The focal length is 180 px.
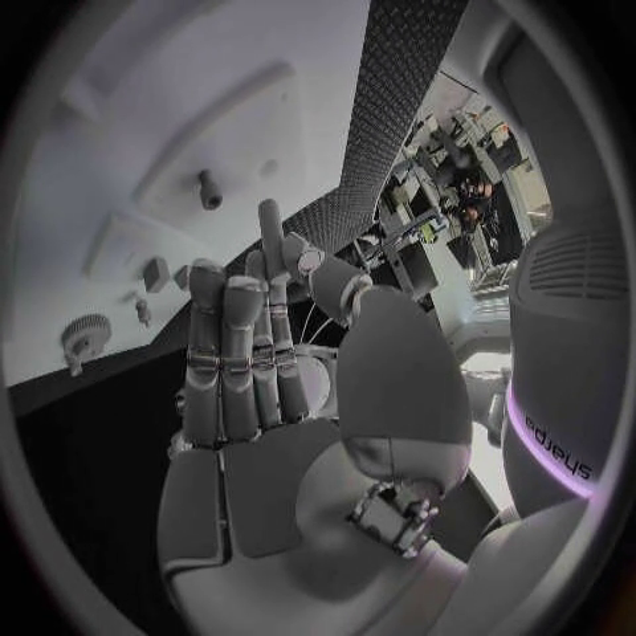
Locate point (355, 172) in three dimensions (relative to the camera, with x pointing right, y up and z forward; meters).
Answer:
(0.059, 0.163, 0.217)

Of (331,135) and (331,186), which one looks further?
(331,186)

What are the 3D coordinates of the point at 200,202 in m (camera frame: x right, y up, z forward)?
(-0.085, 0.069, 0.108)

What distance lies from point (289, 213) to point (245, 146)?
0.126 meters

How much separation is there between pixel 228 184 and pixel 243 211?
0.042 meters

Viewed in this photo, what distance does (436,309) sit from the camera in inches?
132.25

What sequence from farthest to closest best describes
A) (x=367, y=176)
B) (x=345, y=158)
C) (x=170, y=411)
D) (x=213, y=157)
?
(x=170, y=411), (x=367, y=176), (x=345, y=158), (x=213, y=157)

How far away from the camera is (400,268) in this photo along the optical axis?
1.150 meters

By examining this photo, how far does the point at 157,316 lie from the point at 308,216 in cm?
25.8

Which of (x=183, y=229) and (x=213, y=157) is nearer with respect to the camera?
(x=213, y=157)

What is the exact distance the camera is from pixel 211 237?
0.155 m

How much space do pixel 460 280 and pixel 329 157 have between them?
162.67 inches

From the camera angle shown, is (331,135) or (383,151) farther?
(383,151)

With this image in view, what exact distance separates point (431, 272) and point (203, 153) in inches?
58.39

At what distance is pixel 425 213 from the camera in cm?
106.1

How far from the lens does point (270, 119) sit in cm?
8.4

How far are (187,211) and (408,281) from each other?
1277 millimetres

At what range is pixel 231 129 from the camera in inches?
2.94

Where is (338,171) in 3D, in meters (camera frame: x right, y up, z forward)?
(0.030, 0.143, 0.189)

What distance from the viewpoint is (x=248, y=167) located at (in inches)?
4.34

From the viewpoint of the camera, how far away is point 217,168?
93 mm

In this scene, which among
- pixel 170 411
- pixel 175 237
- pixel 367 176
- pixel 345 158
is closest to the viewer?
pixel 175 237

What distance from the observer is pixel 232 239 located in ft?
0.605
